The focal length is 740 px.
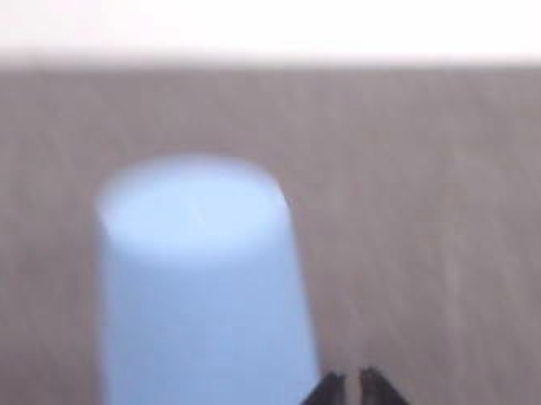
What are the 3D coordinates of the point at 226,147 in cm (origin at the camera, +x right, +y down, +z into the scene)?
(-3.1, -3.9, 54.0)

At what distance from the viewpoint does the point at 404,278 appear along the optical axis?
387mm

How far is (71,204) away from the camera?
1.525 feet

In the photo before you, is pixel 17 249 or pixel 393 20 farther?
pixel 393 20

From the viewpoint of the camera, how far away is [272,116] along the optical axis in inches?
23.43

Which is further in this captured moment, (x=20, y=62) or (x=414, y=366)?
(x=20, y=62)

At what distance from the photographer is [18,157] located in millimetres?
527

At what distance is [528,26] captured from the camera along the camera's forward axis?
696 mm

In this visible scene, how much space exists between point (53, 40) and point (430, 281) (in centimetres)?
49.3

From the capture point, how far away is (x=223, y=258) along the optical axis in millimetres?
213

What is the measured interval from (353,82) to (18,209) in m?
0.327

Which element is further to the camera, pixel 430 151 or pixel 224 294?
pixel 430 151

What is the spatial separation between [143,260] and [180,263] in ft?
0.038

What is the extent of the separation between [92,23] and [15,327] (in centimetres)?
43.2

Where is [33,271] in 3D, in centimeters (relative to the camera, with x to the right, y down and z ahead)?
(-12.2, 3.6, 39.9)

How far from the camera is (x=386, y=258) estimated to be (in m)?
0.404

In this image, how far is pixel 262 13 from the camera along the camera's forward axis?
2.324 feet
